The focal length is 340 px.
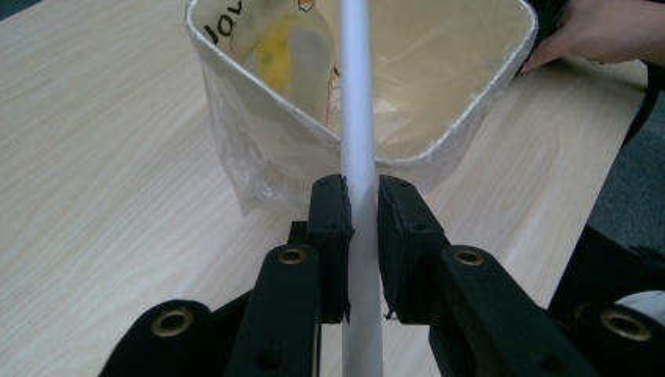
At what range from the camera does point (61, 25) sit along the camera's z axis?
37.3 cm

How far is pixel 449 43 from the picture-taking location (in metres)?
0.25

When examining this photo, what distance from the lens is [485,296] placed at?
2.37 inches

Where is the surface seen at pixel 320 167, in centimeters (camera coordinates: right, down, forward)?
(-0.5, -1.0, 16.7)

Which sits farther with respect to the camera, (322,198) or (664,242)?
(664,242)

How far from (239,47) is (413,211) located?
186mm

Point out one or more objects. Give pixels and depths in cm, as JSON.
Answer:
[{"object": "long white plastic tube", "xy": [358, 118], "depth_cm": 11.2}]

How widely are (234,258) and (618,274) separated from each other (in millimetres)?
400

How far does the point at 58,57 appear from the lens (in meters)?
0.35

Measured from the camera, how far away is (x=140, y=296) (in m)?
0.25

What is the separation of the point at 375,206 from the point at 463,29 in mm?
193

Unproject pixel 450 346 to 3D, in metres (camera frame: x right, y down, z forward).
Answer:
(0.025, 0.033, 0.070)

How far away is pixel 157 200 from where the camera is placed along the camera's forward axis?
11.24 inches

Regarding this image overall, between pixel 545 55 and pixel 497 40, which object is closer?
pixel 497 40

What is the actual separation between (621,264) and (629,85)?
200mm

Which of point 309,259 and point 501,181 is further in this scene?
point 501,181

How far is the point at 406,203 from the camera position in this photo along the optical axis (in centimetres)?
8.9

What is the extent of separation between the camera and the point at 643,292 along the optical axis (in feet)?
1.06
